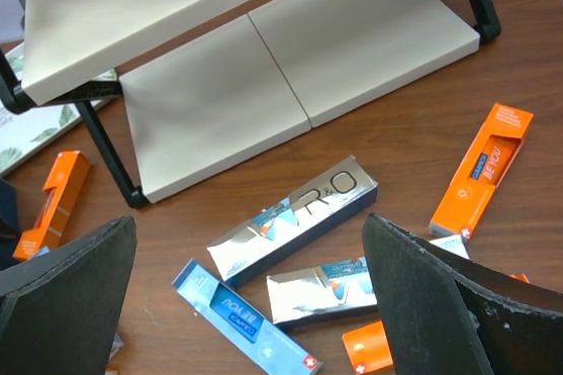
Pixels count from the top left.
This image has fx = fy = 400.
Left or right of the claw is the orange carton located at (x=498, y=142)?

Right

